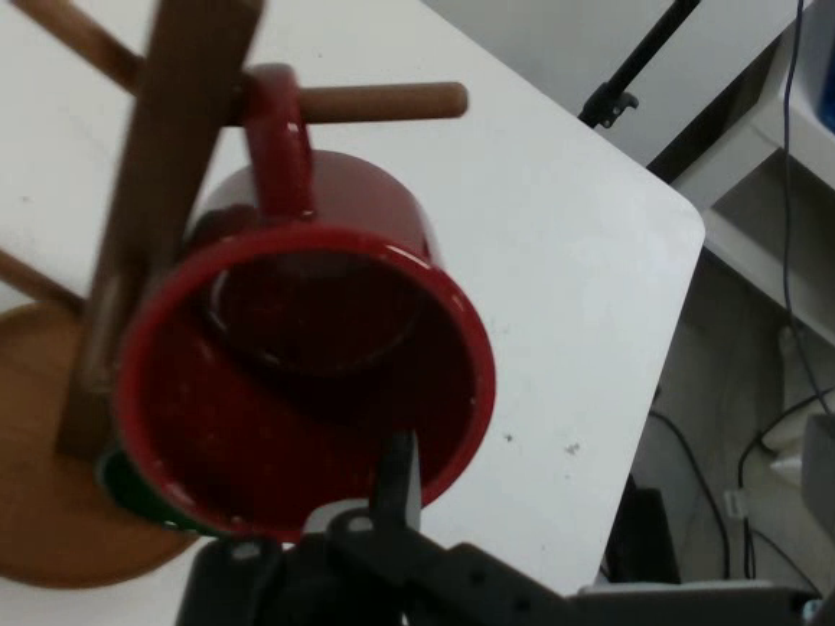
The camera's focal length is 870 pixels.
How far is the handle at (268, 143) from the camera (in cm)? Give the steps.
Physical span ≈ 1.4 cm
Edge pixels: (249, 147), (305, 137)
Apparent span = √((305 − 249)² + (147 − 137)²) = 57 px
Distance from the camera = focal length × physical span ÷ apparent span = 870 × 1.4 ÷ 57 = 21.4 cm
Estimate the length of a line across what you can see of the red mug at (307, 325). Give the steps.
Physical span ≈ 8.9 cm
Edge pixels: (180, 264), (491, 413)
Apparent span = √((491 − 180)² + (413 − 264)²) = 345 px
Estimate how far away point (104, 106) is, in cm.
51.6
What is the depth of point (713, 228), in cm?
130.3
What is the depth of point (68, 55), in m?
0.520
